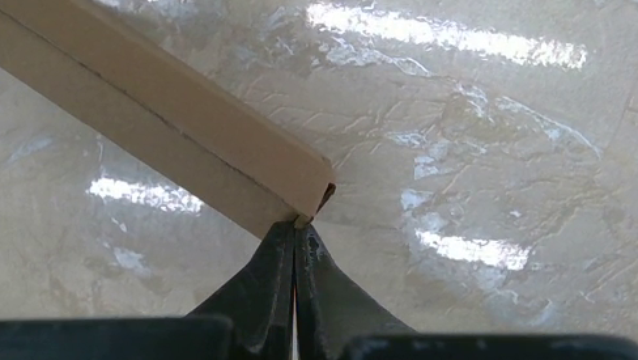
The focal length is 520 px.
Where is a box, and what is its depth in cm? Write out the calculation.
Position in the image: (41, 30)
Edge pixels: (75, 115), (132, 29)
Span in the image = √((132 − 75)² + (115 − 29)²) = 103 px
True span ≈ 3.1 cm
Depth = focal length × true span ÷ span in the image = 520 × 3.1 ÷ 103 = 15.7 cm
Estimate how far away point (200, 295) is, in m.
0.244
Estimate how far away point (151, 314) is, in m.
0.247
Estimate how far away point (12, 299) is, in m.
0.250
